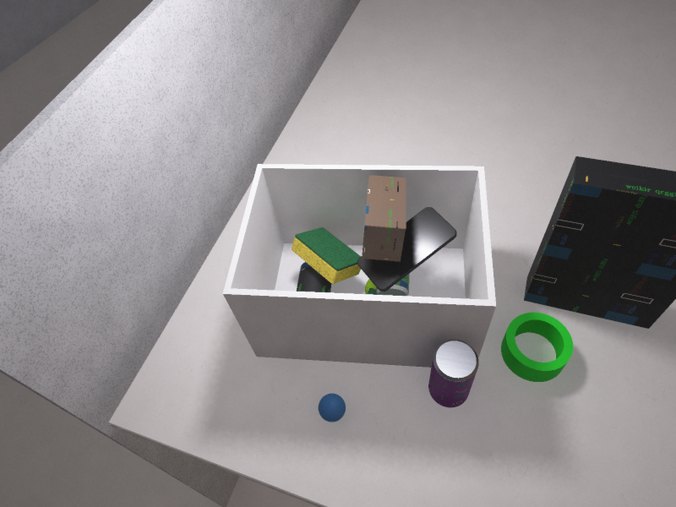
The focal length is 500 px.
[request] Q: distance between the sponge seen at (326, 254) and the surface at (520, 109), in mm? No need to be exact. Just the number.
[reply] 666
[request] Q: distance between the surface at (42, 437) and the ball seen at (331, 407), in mm? No need to be exact. Just the number.
[reply] 1474
[request] Q: distance between the box seen at (384, 218) and the surface at (534, 184), in mm? No need to be exact. Just the number.
[reply] 480
